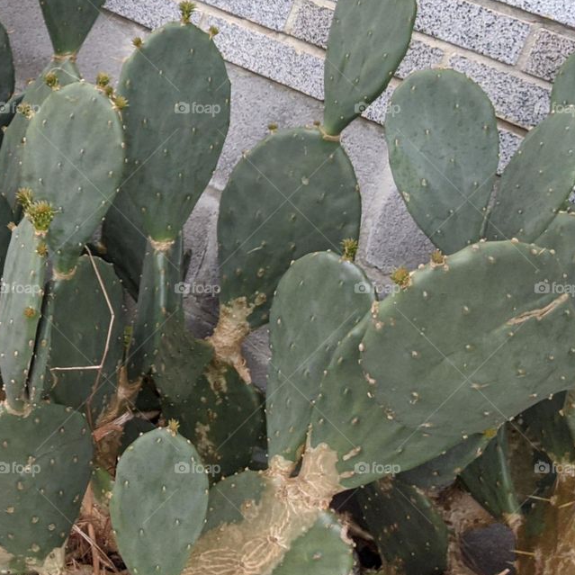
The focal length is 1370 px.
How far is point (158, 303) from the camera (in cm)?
153.5
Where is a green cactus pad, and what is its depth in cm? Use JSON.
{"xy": [471, 342], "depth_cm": 122.6}
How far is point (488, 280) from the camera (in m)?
1.21
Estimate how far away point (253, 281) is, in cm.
158.7
